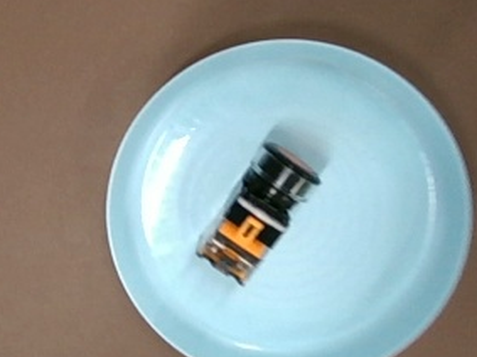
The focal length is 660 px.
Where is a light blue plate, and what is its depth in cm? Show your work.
Position in the image: (364, 265)
Endpoints: (107, 213), (471, 213)
Apparent size = 471 − 107 = 364 px
Actual size ≈ 18.6 cm
Distance = focal length × actual size ÷ apparent size = 660 × 18.6 ÷ 364 = 33.7 cm
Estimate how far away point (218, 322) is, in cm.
35.9
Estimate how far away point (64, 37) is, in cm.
34.9
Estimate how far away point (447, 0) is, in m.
0.32
